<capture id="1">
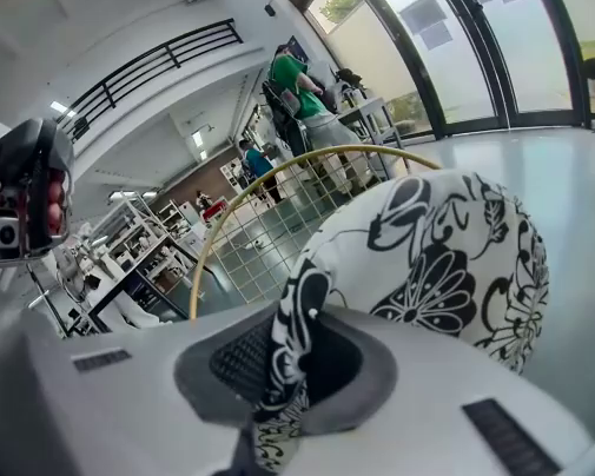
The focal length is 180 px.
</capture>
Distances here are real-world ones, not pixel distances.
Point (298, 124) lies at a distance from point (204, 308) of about 1.97 metres.
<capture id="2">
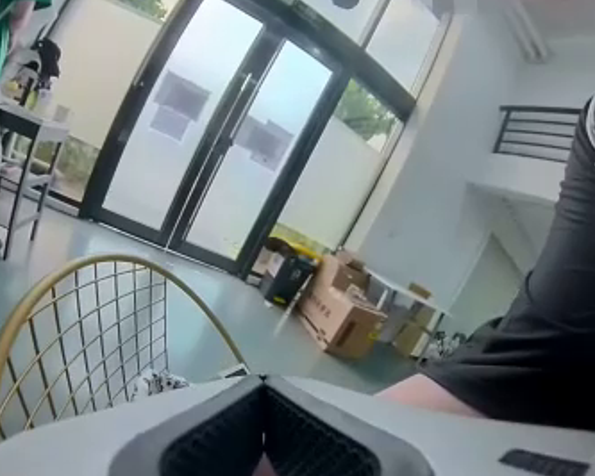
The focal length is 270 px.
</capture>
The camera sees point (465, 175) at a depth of 3.27 metres.
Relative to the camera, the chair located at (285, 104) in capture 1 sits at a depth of 1.23 metres.
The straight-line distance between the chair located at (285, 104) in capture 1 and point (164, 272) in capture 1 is 3.39 metres.
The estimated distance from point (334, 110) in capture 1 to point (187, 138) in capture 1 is 3.68 metres.
